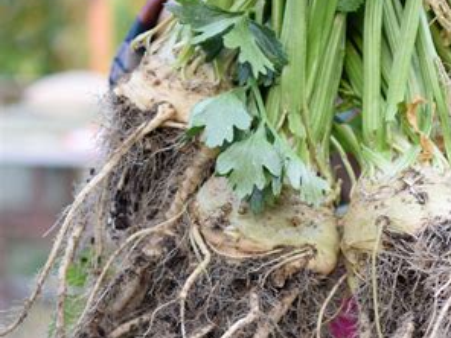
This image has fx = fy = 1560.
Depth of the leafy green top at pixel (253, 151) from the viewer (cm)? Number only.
105.1

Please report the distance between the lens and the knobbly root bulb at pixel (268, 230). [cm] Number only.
108.0

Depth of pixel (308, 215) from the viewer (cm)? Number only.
108.3

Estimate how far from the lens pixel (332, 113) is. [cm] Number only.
112.9

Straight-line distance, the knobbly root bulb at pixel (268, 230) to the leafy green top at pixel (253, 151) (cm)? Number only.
6.3

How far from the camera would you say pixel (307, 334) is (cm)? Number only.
110.7

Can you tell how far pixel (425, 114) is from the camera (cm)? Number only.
109.0

